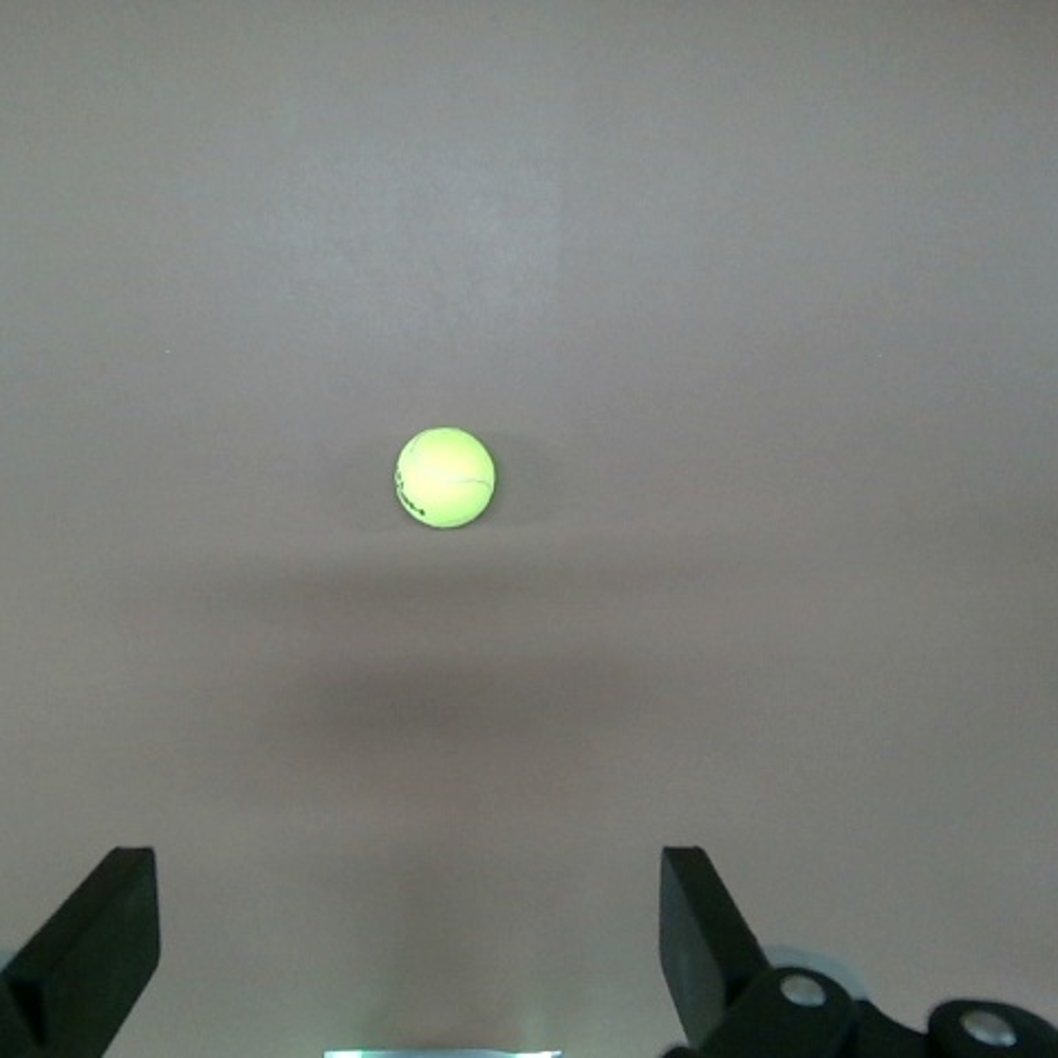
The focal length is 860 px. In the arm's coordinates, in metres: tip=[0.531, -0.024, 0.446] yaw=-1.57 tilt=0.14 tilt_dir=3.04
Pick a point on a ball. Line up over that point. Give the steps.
Ball: pixel (446, 479)
Where the gripper would land: (457, 499)
Offset right in the image ~ -0.007 m
Offset up in the image ~ 0.013 m
Image right, in the arm's axes = (cos(yaw), sin(yaw)) = (cos(-1.57), sin(-1.57)) = (0.001, -1.000)
Image up, in the arm's axes = (-sin(yaw), cos(yaw)) = (1.000, 0.001)
Move = offset right * image right + offset up * image up = -0.007 * (0.001, -1.000) + 0.013 * (1.000, 0.001) = (0.013, 0.007) m
New position = tip + move = (0.531, -0.024) + (0.013, 0.007) = (0.544, -0.017) m
Distance to move = sqrt(0.013**2 + 0.007**2) = 0.015 m
Lined up before the move (within 0.02 m)? 0.015 < 0.02, so yes
